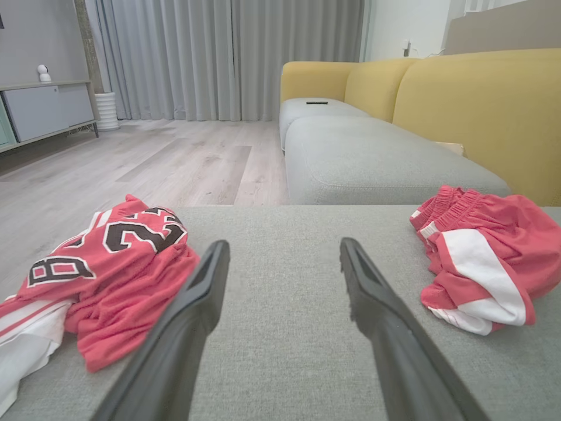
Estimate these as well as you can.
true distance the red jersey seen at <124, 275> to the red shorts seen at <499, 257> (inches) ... 13.6
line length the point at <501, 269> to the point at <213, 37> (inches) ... 152.7
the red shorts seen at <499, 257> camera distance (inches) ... 10.0
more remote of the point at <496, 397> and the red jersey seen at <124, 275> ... red jersey seen at <124, 275>
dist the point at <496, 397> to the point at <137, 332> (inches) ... 11.3
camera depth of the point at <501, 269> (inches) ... 9.4
